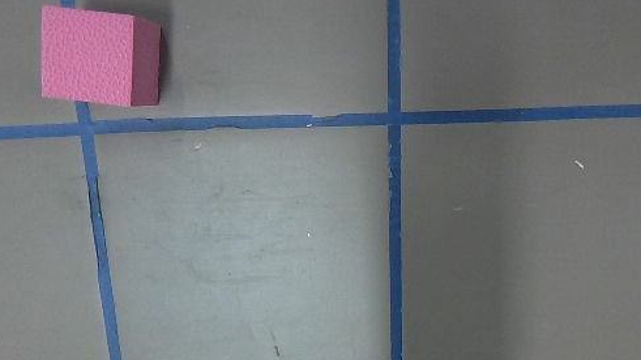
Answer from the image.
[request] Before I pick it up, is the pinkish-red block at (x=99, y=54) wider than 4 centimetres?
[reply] yes
